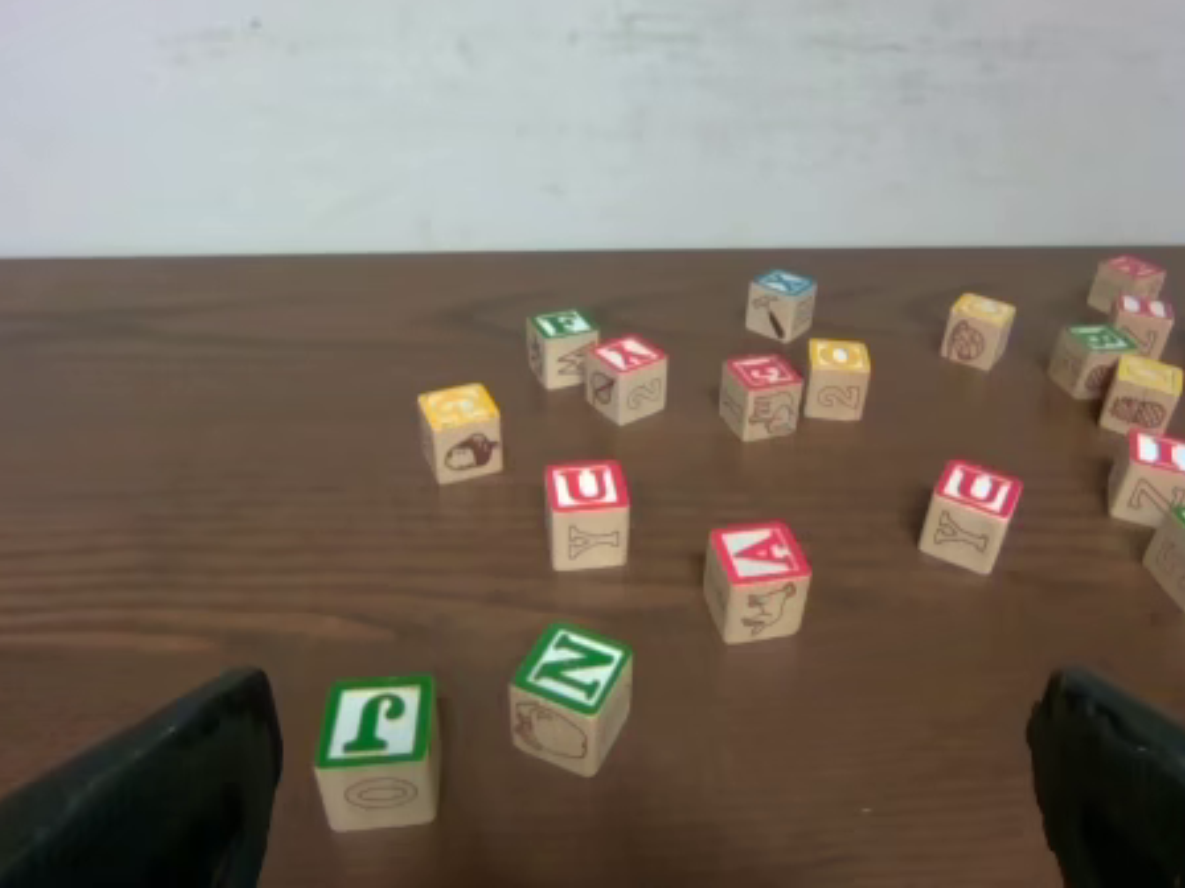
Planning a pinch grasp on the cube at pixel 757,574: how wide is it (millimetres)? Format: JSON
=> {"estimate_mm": 40}
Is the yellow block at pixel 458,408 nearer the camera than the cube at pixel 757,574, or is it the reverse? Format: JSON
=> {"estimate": "cube"}
